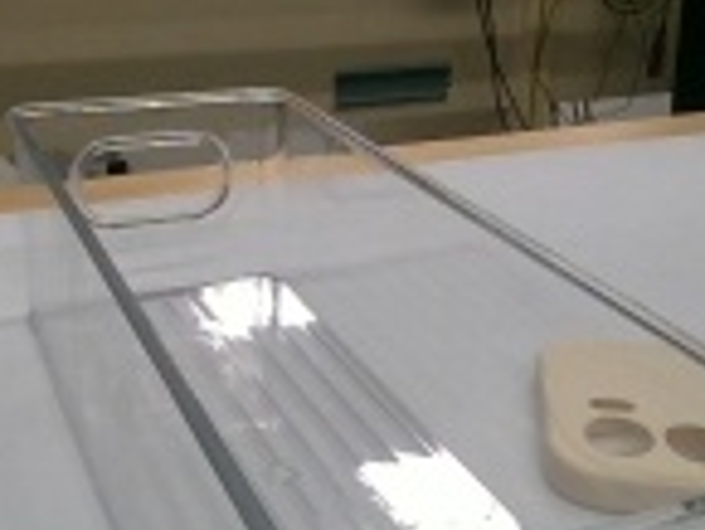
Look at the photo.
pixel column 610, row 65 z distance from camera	193.2 cm
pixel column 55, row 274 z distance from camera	29.3 cm
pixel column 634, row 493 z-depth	22.1 cm
